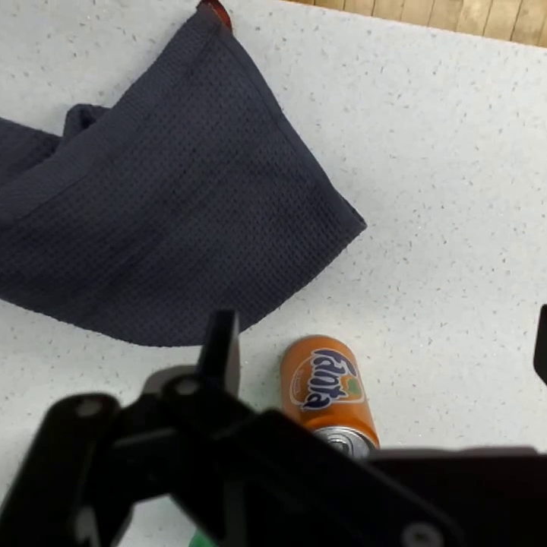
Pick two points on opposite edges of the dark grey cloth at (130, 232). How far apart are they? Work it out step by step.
Actual span ~ 15.4 cm
Edge pixels: (82, 105), (174, 345)
Span in the image = sqrt((174 - 82)**2 + (345 - 105)**2) = 257 px
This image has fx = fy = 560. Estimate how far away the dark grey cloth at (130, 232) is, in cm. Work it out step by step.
Distance from the camera = focal length * actual span / span in the image = 560 * 15.4 / 257 = 33.6 cm
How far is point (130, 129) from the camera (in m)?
0.31
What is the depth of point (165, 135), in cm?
31.4
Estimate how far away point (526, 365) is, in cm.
41.5
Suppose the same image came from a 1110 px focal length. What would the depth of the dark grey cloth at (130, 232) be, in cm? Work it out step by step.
Distance from the camera = focal length * actual span / span in the image = 1110 * 15.4 / 257 = 66.5 cm
